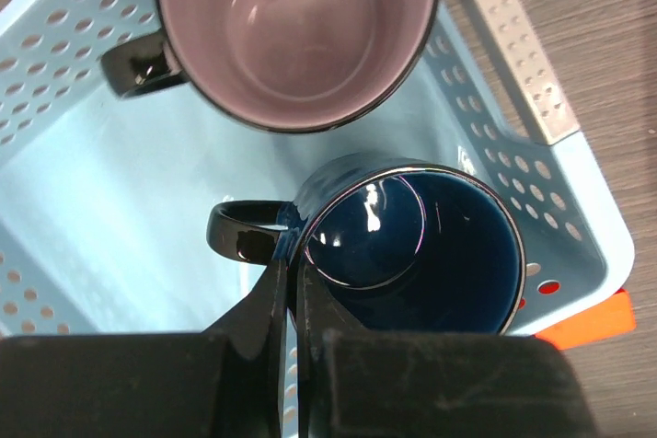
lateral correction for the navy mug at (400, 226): right
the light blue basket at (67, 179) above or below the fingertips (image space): above
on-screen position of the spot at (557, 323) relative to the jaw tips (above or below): below
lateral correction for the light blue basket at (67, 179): left
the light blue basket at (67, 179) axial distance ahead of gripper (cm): 9
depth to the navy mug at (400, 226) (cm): 18
